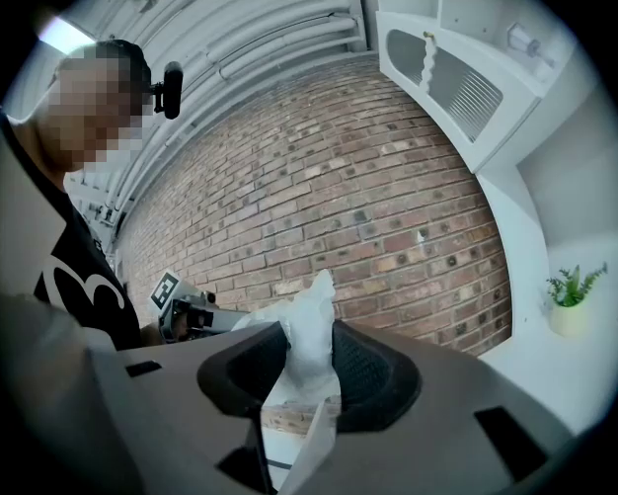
Input: what depth is the spot at pixel x=295, y=155 at
Output: 60.8 cm
Input: Could you estimate how far the spot at pixel x=400, y=214 is from the camera?
Output: 45.6 cm
Input: What's the camera depth reading for the spot at pixel x=411, y=205?
Output: 44.8 cm
Input: Camera-wise, the spot at pixel x=391, y=247 or the spot at pixel x=200, y=171, which is closer?
Output: The spot at pixel x=391, y=247
Input: how far away is the spot at pixel x=384, y=246 from the camera in this shot
Output: 45.9 cm
Input: How far is the spot at pixel x=324, y=329 to the spot at pixel x=391, y=247?
Output: 44.4 cm
Input: How far away does the spot at pixel x=324, y=329 sit from the point where this was shot?
Output: 9.5 cm
Input: Any idea how far the spot at pixel x=295, y=155 is from the spot at pixel x=384, y=246?
Output: 53.1 cm
